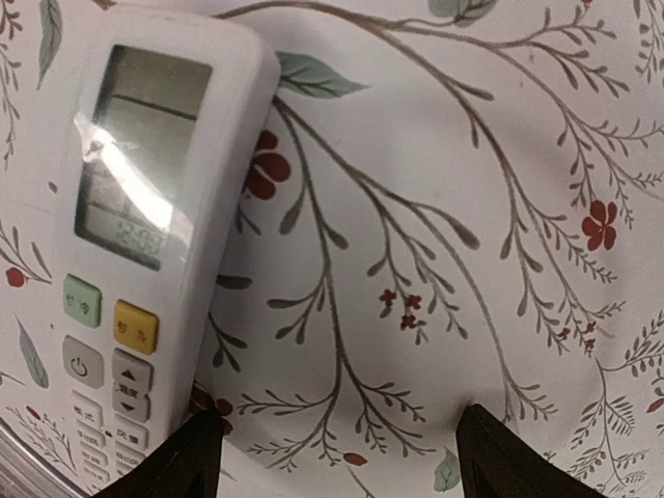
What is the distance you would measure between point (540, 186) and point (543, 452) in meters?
0.100

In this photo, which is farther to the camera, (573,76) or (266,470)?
(266,470)

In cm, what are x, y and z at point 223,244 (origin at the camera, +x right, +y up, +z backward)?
(-2.4, 0.1, -7.5)

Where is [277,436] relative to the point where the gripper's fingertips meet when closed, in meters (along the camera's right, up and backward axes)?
(-0.018, -0.005, -0.003)

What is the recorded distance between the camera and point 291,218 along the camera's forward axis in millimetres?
76

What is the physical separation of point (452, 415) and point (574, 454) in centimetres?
7.1

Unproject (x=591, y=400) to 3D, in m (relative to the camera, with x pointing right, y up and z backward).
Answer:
(0.091, -0.054, -0.093)

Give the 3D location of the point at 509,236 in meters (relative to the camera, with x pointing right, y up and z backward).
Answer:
(0.041, 0.003, -0.076)

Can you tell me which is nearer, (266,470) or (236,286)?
(236,286)

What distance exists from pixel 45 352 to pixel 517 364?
0.153 metres

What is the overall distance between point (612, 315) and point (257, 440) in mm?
116

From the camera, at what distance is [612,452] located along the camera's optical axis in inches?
4.13

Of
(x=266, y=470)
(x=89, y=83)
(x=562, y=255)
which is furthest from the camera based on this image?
(x=266, y=470)

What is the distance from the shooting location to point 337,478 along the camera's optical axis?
0.103 metres

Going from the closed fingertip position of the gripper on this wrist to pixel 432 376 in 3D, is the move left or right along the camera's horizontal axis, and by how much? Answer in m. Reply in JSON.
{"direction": "right", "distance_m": 0.025}

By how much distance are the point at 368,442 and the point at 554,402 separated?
6.2cm

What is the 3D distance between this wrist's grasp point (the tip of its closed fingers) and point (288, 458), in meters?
0.023

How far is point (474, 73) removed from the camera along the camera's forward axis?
0.065 meters

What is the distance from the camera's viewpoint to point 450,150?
7.1 centimetres

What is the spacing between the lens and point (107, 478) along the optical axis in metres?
0.110

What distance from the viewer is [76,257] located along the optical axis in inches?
2.51

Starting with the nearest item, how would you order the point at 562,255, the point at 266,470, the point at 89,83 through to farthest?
the point at 89,83 → the point at 562,255 → the point at 266,470

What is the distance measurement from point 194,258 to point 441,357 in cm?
6.5

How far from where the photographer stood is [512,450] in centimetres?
6.4

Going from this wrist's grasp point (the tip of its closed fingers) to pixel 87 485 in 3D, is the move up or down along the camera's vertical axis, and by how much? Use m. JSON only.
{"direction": "down", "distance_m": 0.064}

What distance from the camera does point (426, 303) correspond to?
82 millimetres

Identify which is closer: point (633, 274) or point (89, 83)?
point (89, 83)
